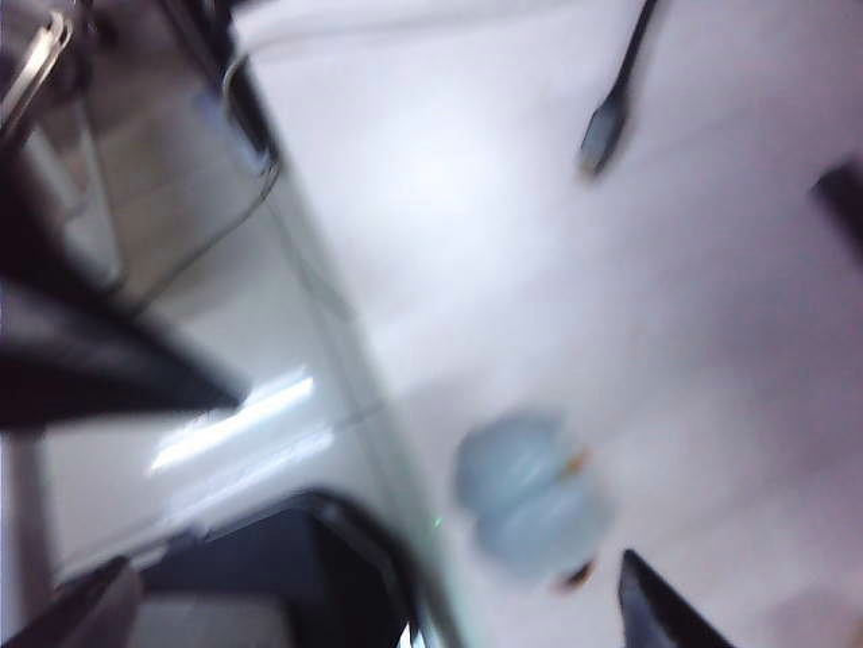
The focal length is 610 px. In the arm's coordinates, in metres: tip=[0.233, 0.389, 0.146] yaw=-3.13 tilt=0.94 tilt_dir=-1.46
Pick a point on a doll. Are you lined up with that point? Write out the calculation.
Doll: at (533, 498)
Spot straight below the gripper: (462, 568)
Error right in the image ≈ 0.024 m
Error up in the image ≈ 0.016 m
Image right, in the arm's axes = (cos(yaw), sin(yaw)) = (cos(-3.13), sin(-3.13)) = (-1.000, -0.012)
Image up, in the arm's axes = (-sin(yaw), cos(yaw)) = (0.012, -1.000)
Move = error right · image right + error up · image up = 0.024 · (-1.000, -0.012) + 0.016 · (0.012, -1.000) = (-0.024, -0.016) m
Goal = tip + move = (0.233, 0.389) + (-0.024, -0.016) = (0.209, 0.373) m
Distance to move = √((-0.024)² + (-0.016)²) = 0.029 m
Lined up (within 0.02 m)? 0.029 ≥ 0.02, so no
